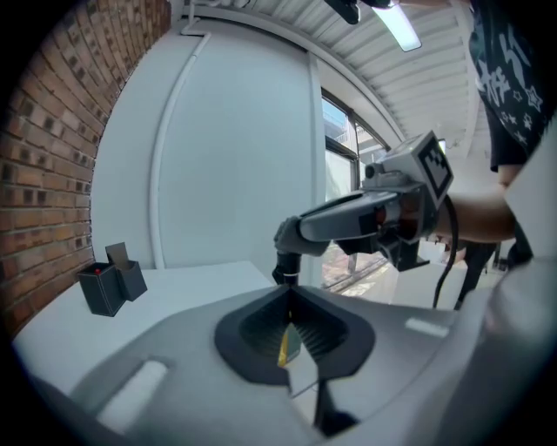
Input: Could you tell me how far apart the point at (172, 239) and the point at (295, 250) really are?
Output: The point at (295, 250) lies at a distance from the point at (172, 239) of about 615 millimetres.
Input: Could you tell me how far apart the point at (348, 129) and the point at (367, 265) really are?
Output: The point at (367, 265) lies at a distance from the point at (348, 129) of about 2188 millimetres.
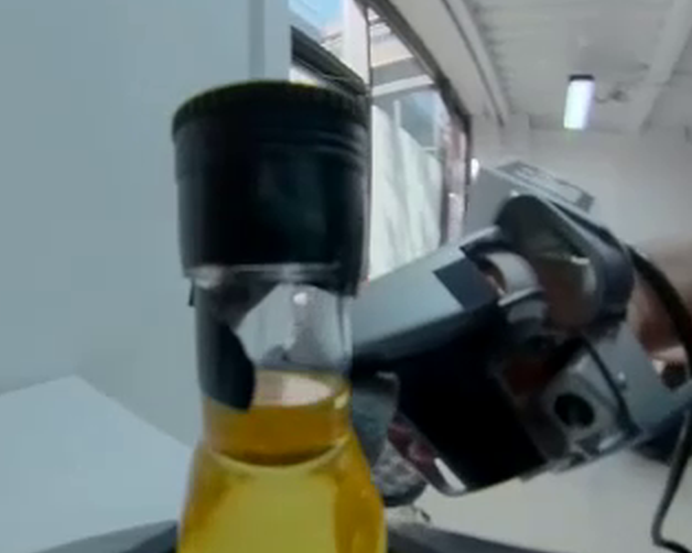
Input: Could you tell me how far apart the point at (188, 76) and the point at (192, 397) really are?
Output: The point at (192, 397) lies at a distance from the point at (188, 76) of about 670 millimetres.
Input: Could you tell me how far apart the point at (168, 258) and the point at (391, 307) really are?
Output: The point at (391, 307) lies at a distance from the point at (168, 258) of about 569 millimetres.
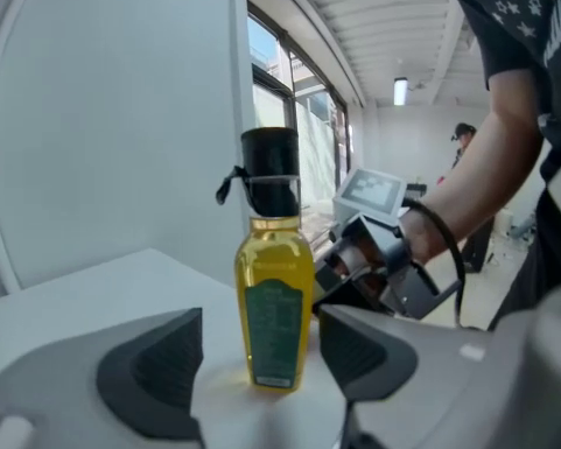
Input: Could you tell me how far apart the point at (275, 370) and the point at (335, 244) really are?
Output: The point at (335, 244) lies at a distance from the point at (275, 370) of about 120 millimetres.
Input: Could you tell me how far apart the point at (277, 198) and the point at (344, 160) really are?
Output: The point at (344, 160) lies at a distance from the point at (277, 198) of about 3842 millimetres.
